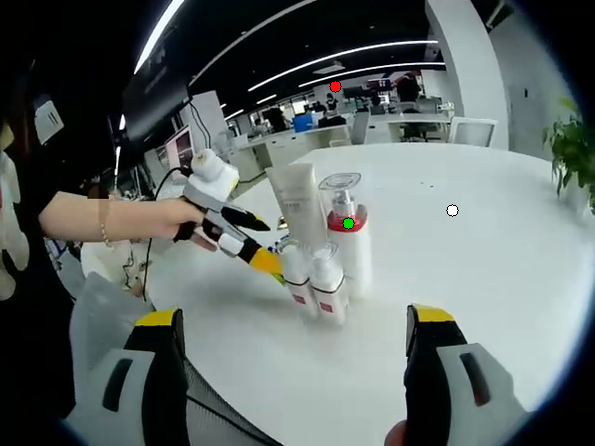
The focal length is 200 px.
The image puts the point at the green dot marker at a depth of 18.7 cm.
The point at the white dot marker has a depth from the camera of 32.7 cm.
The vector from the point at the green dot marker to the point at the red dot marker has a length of 569.5 cm.
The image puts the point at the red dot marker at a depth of 434.9 cm.
